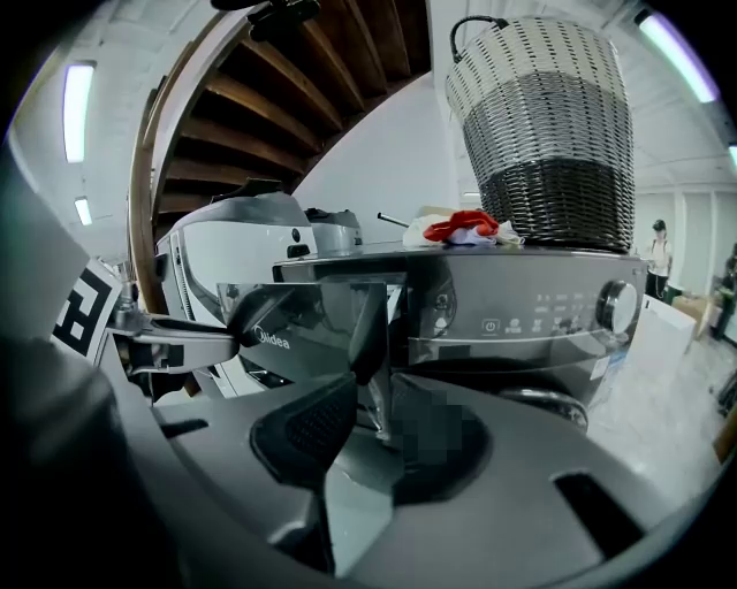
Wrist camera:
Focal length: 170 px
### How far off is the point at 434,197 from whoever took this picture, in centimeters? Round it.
~144 centimeters

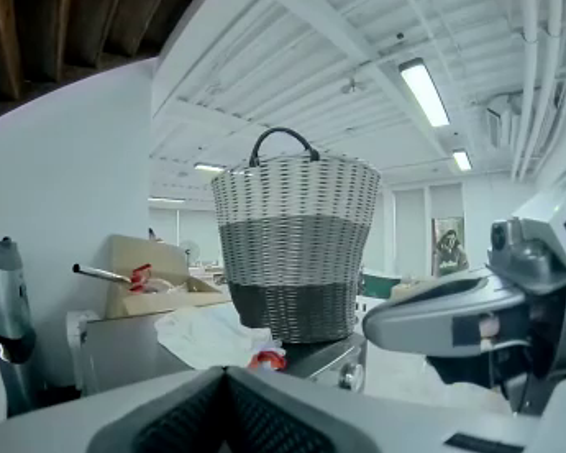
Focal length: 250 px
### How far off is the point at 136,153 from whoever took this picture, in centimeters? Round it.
~153 centimeters

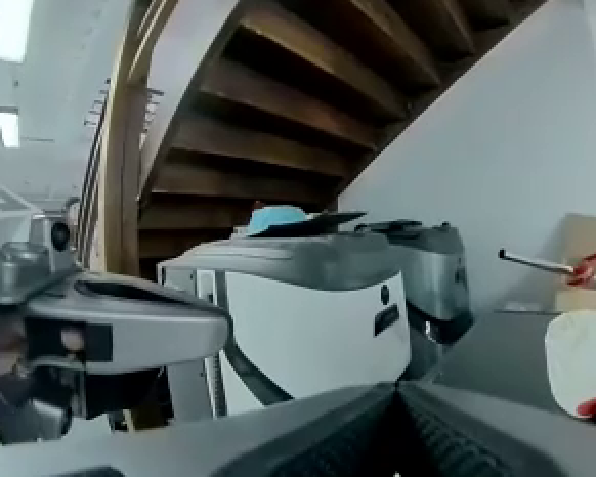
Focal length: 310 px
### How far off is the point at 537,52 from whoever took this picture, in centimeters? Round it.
~119 centimeters

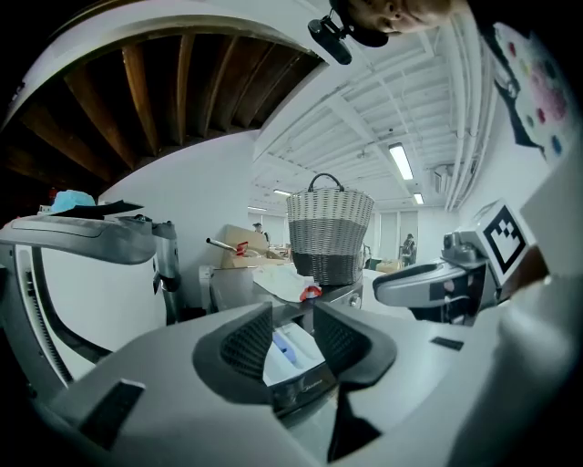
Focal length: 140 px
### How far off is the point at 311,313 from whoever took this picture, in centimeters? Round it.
~36 centimeters

